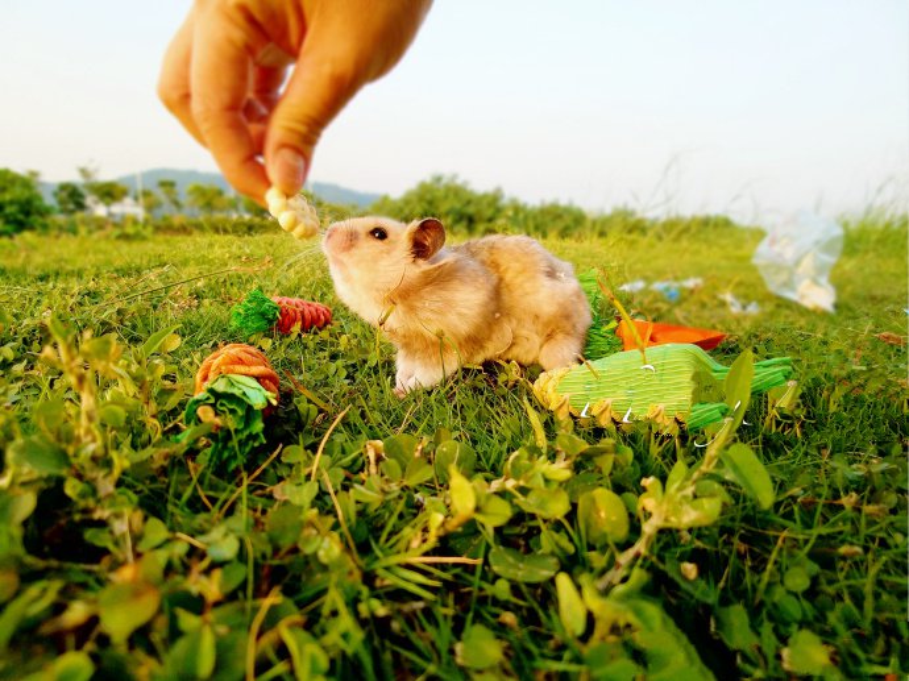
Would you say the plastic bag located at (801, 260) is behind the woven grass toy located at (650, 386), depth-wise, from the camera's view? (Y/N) Y
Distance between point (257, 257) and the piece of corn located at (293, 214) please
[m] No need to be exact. My estimate is 0.16 meters.
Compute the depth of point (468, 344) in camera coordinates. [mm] Approximately 375 millimeters.
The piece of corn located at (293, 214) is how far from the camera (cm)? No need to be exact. About 27 centimeters.
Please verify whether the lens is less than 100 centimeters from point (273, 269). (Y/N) Y
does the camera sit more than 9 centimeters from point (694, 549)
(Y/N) Y
